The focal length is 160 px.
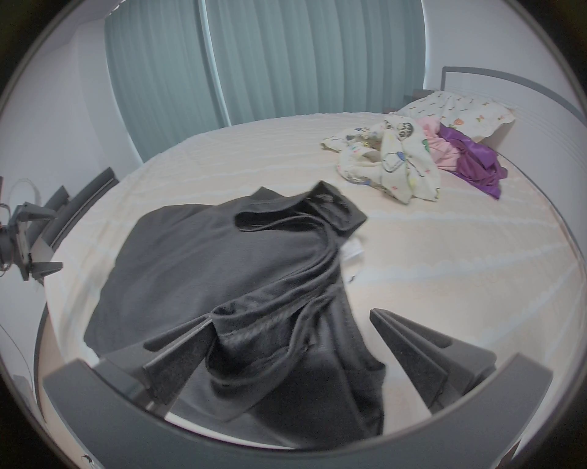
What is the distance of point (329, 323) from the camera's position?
0.318ft

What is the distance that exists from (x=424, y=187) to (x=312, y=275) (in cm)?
20.5

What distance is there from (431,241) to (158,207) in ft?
1.52

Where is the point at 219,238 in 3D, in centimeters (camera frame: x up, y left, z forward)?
(-0.3, 6.7, 13.6)

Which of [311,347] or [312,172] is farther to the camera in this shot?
[312,172]

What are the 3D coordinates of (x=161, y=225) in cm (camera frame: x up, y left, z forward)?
(1.1, 16.0, 15.9)

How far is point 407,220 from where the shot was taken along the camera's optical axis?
0.17 metres

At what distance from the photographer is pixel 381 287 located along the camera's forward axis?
0.396 feet

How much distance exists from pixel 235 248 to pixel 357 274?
10.7 cm

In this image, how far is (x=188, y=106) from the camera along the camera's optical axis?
1.11 metres

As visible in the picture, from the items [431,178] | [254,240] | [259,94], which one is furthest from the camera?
[259,94]

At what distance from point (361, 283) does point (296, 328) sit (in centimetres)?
6.9

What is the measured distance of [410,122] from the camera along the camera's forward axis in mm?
194

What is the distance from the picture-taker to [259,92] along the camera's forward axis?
106.7cm

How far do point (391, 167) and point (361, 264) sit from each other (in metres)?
0.12

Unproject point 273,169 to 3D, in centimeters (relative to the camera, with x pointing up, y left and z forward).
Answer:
(12.8, 3.9, 29.7)

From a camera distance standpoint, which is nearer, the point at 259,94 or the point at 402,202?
the point at 402,202

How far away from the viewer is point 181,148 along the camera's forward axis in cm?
75.9

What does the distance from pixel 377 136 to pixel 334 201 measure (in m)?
0.17

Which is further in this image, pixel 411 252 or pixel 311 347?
pixel 411 252

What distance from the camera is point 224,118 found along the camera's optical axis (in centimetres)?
123.3

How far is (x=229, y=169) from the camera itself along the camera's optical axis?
1.097 ft

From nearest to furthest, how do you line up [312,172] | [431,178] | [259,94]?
1. [431,178]
2. [312,172]
3. [259,94]
